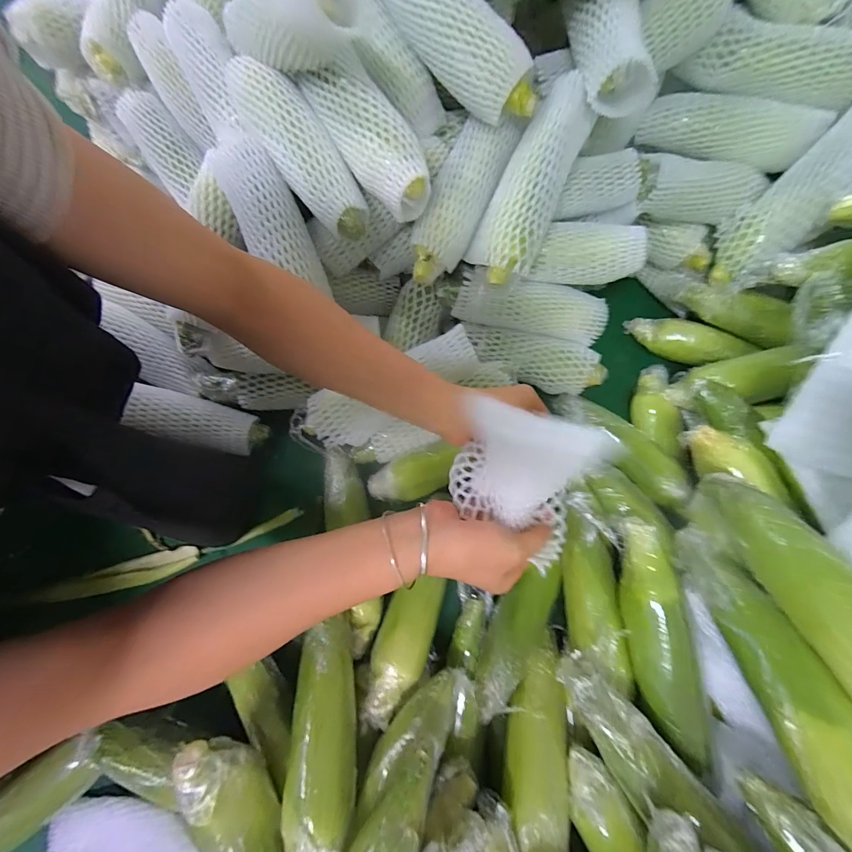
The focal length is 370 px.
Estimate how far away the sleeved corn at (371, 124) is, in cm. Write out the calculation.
Edge pixels: (325, 67), (420, 215)
Actual span: about 18.6 cm
Span in the image = sqrt((420 - 325)^2 + (215 - 67)^2) = 176 px
Distance from the camera = focal length * actual span / span in the image = 370 * 18.6 / 176 = 39.1 cm
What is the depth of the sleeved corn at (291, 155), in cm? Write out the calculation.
Edge pixels: (234, 56), (362, 232)
Actual span: about 24.1 cm
Span in the image = sqrt((362 - 234)^2 + (232 - 56)^2) = 218 px
Distance from the camera = focal length * actual span / span in the image = 370 * 24.1 / 218 = 40.9 cm
